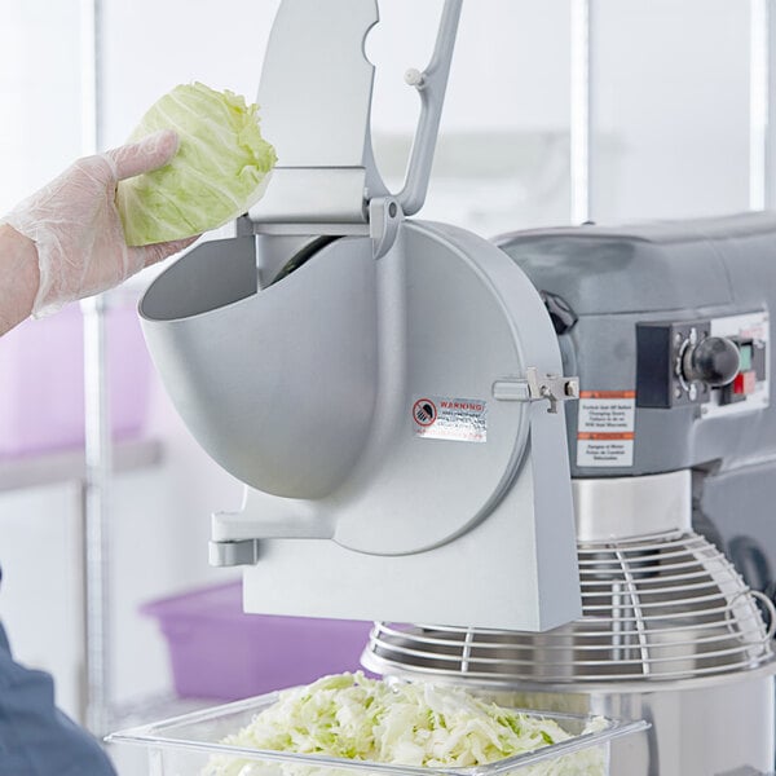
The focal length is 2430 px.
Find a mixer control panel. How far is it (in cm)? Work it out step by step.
Pixel: (704, 364)
Opposite edges: (636, 367), (767, 360)
Size in the image = √((767 − 636)² + (367 − 360)²) = 131 px
Actual size ≈ 10.8 cm
Depth = focal length × actual size / size in the image = 2430 × 10.8 / 131 = 200.3 cm
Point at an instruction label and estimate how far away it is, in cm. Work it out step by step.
Pixel: (605, 428)
Opposite edges: (602, 467), (609, 391)
Size in the image = √((609 − 602)² + (467 − 391)²) = 76 px
Actual size ≈ 6.3 cm
Depth = focal length × actual size / size in the image = 2430 × 6.3 / 76 = 201.4 cm
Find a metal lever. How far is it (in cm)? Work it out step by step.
Pixel: (538, 388)
Opposite edges: (493, 388), (578, 388)
Size in the image = 578 − 493 = 85 px
Actual size ≈ 6.4 cm
Depth = focal length × actual size / size in the image = 2430 × 6.4 / 85 = 183.0 cm
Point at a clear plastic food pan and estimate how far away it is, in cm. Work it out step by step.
Pixel: (226, 719)
Opposite edges: (106, 739), (646, 727)
Size in the image = √((646 − 106)² + (739 − 727)²) = 540 px
Actual size ≈ 41.3 cm
Depth = focal length × actual size / size in the image = 2430 × 41.3 / 540 = 185.8 cm
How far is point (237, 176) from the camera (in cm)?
179.9
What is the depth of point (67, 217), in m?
1.853
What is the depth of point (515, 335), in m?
1.817
